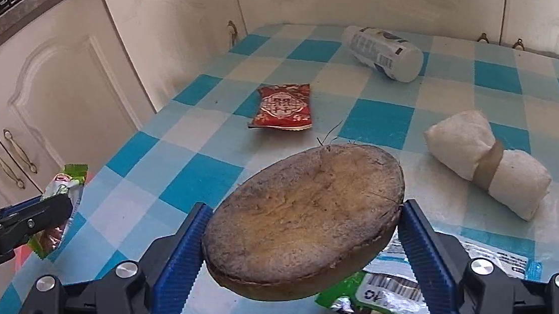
**True or false: from the camera, it is false that the red snack packet @ (282, 103) is right of the green packet @ (71, 180)?**
False

**Is a right pan the correct fix for the green packet @ (71, 180) being off-centre?**
No

